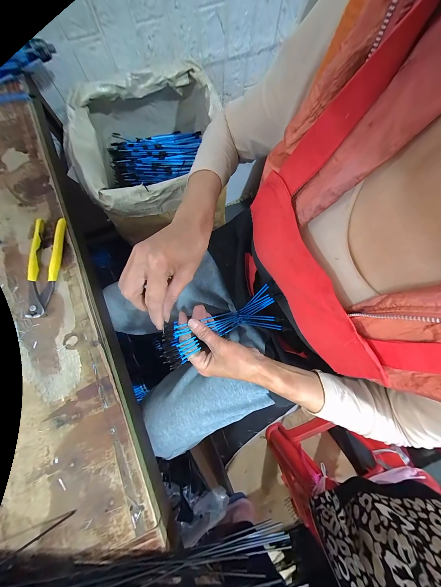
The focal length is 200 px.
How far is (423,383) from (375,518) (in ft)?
1.612

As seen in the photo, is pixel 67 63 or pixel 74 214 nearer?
pixel 67 63

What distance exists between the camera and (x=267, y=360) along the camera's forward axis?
0.928ft

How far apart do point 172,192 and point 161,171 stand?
0.765 feet

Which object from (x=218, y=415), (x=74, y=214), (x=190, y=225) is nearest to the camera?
(x=190, y=225)

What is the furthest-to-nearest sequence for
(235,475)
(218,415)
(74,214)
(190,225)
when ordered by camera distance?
1. (235,475)
2. (74,214)
3. (218,415)
4. (190,225)

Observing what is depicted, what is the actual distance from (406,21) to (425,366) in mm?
219

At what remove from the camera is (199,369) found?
0.277 metres

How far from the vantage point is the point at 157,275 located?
20.3 centimetres

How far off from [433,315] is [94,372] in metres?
0.385

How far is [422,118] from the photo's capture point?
117 mm

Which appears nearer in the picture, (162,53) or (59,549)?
(59,549)

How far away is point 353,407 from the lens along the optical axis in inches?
10.80

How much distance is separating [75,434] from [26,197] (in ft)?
1.306

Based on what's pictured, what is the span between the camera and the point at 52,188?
0.353 m

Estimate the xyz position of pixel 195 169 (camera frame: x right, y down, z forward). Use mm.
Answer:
(-36, -178, 286)

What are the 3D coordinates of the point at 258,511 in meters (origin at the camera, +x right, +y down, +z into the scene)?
(0.165, 0.936, 0.824)

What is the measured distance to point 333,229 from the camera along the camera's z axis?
0.619ft

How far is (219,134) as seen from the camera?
1.011 ft

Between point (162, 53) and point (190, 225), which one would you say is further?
point (162, 53)

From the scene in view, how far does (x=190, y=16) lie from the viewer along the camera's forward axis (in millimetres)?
440

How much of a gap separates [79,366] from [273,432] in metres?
0.965

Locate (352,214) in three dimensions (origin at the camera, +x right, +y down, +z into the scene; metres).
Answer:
(0.116, -0.069, 0.174)
